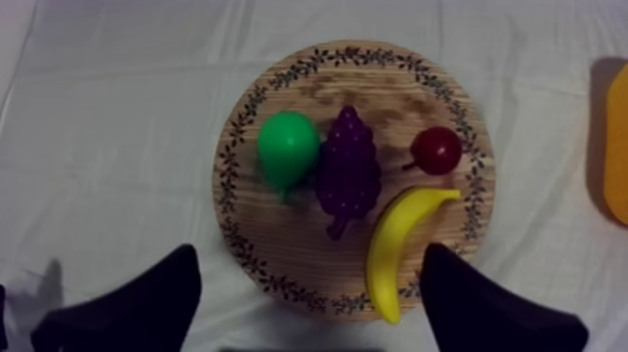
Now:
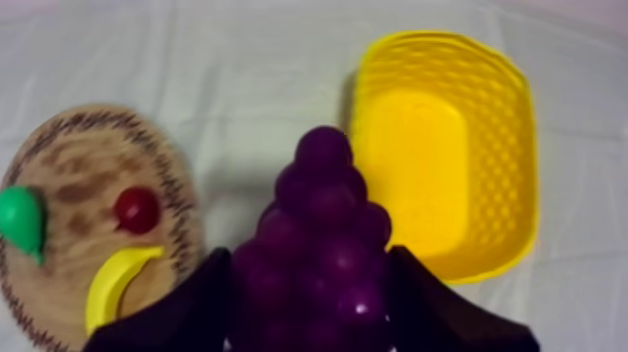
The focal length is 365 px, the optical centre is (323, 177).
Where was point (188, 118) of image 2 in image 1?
[474, 72]
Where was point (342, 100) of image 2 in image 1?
[591, 83]
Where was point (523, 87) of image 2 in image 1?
out of view
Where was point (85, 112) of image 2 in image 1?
[359, 47]
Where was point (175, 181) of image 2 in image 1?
[469, 129]
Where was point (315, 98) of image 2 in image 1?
[573, 77]
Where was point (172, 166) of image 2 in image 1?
[466, 114]
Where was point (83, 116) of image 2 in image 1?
[357, 51]
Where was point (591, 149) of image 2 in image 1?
out of view
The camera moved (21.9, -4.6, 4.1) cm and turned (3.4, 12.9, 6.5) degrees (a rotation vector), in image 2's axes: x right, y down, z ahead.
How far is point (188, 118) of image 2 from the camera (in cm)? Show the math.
Same point in image 1: (474, 72)
Lens distortion: too large to triangulate
Estimated depth ≈ 37.6 cm
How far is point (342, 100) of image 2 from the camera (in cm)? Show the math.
Same point in image 1: (591, 83)
Lens distortion: too large to triangulate
Estimated depth ≈ 39.3 cm
